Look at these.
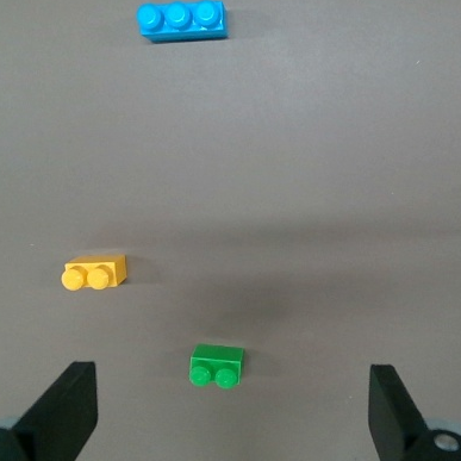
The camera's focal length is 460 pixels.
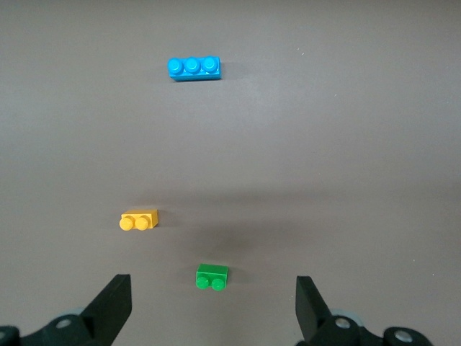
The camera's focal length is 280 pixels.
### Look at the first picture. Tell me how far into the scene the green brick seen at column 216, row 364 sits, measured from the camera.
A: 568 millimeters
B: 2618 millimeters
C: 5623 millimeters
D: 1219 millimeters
A

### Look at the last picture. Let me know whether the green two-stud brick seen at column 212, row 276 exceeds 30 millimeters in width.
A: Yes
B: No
A

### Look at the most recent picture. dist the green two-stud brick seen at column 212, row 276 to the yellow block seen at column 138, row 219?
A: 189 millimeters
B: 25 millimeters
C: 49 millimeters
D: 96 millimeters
A

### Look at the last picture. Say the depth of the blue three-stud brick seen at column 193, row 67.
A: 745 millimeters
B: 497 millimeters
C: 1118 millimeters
B

